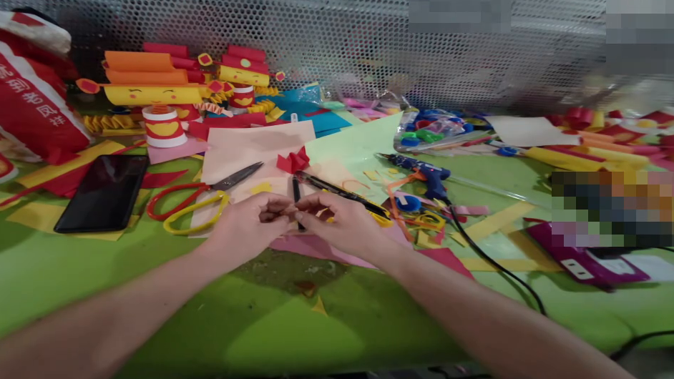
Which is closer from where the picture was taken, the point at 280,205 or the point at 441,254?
the point at 280,205

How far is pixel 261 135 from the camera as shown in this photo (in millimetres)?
414

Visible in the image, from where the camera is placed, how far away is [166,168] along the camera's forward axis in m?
0.31

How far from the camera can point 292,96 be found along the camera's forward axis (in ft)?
1.72

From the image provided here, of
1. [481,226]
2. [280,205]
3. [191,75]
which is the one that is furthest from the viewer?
[481,226]

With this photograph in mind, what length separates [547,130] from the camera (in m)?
0.74

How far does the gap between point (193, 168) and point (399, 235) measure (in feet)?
1.12

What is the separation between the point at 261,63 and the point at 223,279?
510 mm

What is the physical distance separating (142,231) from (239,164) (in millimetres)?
195

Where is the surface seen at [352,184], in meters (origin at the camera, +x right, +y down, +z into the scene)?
(0.021, -0.012, 0.386)

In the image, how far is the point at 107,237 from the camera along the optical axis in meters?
0.21

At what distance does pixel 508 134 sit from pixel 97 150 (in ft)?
3.02

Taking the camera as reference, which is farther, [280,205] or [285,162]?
[285,162]

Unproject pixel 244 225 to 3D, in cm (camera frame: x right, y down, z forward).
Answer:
(-8.8, 4.7, 20.7)

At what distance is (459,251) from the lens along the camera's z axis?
0.38 m

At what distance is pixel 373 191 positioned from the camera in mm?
395

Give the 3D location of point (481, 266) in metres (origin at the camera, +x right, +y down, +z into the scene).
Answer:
(0.174, 0.127, 0.371)

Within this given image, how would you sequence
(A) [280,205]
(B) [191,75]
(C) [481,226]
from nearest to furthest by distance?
(A) [280,205]
(B) [191,75]
(C) [481,226]

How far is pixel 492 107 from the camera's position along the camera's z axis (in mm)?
812

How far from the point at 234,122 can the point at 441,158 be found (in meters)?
0.46

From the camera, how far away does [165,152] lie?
326 mm

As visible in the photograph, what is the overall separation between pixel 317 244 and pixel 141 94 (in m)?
0.39

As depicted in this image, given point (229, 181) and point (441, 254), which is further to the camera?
point (441, 254)
